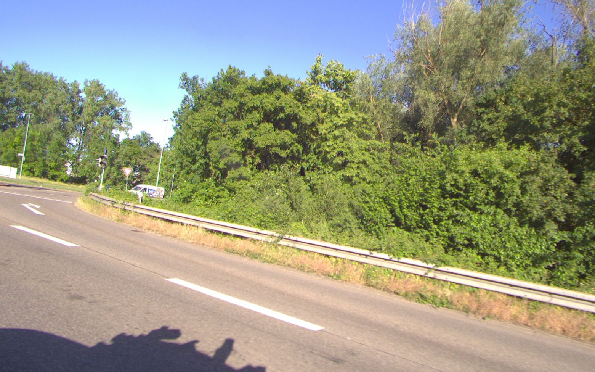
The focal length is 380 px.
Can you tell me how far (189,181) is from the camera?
28.3 m

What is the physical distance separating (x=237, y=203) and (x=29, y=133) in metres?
77.7

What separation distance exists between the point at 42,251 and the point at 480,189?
11.1 meters

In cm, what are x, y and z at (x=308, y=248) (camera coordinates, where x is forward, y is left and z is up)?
(988, -31, -158)

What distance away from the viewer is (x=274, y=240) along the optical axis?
1044 centimetres

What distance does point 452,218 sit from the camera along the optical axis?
11.6 m

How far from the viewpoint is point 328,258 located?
9.73 m

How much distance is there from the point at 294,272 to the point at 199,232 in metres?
4.28

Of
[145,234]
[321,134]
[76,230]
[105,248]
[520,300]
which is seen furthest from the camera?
[321,134]

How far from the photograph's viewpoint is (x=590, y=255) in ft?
32.8

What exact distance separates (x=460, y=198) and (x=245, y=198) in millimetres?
9542

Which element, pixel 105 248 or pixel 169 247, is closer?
pixel 105 248

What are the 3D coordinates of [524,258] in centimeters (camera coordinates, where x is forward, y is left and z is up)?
(1034, -646, -199)

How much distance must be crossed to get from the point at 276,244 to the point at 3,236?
613 centimetres

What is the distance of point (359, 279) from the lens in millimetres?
8722

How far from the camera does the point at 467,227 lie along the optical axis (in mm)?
11346

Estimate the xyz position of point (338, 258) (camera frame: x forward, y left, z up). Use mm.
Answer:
(9323, -1029, -1737)

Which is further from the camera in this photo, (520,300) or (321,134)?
(321,134)

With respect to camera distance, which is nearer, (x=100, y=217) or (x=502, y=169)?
(x=502, y=169)

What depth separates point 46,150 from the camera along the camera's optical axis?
82.6m

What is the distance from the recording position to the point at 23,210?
556 inches

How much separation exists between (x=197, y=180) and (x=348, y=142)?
11770 millimetres

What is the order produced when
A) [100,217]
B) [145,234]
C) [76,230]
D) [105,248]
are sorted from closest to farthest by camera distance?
[105,248]
[76,230]
[145,234]
[100,217]
